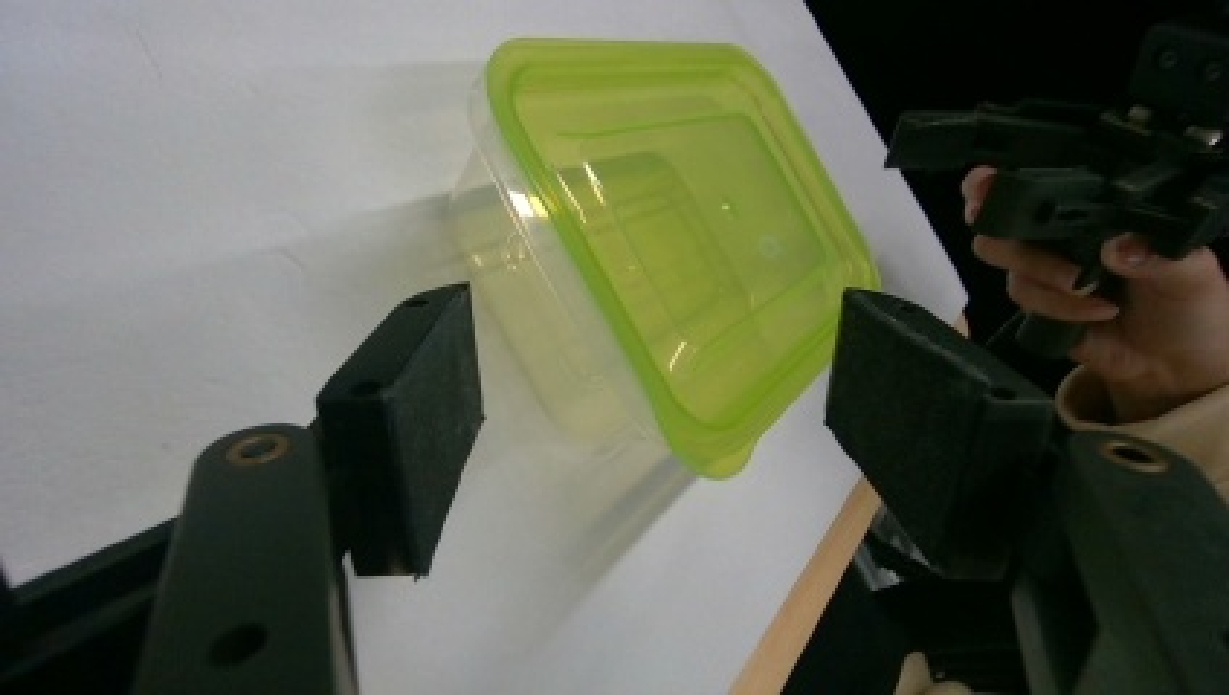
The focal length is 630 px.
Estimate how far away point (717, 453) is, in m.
0.139
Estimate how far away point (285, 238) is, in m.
0.146
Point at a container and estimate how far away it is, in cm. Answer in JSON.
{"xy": [697, 340], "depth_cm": 15.8}
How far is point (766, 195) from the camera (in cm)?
21.5
